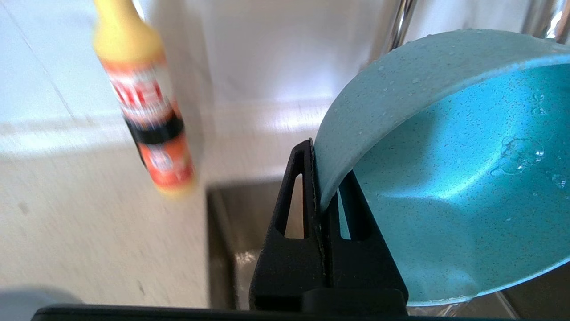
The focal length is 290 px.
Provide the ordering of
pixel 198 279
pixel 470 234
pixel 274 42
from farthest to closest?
pixel 274 42 → pixel 198 279 → pixel 470 234

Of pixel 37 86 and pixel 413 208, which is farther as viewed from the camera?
pixel 37 86

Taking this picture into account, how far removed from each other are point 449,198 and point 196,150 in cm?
37.2

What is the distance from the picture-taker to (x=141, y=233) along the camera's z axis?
1.184 feet

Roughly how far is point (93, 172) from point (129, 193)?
8.3 centimetres

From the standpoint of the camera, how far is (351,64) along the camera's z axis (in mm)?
483

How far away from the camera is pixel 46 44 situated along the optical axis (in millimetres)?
394

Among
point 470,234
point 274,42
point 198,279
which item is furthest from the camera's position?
point 274,42

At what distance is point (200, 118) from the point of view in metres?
0.481

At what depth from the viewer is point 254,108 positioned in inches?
19.29

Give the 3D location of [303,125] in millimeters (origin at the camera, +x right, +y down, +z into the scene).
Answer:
(30, -68, 496)

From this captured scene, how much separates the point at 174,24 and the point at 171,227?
0.277 m

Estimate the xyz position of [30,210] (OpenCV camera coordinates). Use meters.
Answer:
(-0.344, 0.062, 0.387)

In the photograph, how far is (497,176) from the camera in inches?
6.27

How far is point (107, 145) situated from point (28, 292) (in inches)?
9.33

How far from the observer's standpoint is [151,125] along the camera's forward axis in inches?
12.79

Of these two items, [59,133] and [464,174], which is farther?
[59,133]

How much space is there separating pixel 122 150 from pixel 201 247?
0.798 ft

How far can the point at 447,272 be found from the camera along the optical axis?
0.510ft

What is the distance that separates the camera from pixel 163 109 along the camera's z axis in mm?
323

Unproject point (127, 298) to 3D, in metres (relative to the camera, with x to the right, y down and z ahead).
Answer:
(-0.165, 0.140, 0.300)

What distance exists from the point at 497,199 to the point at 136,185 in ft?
1.392

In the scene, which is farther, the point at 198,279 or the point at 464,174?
the point at 198,279
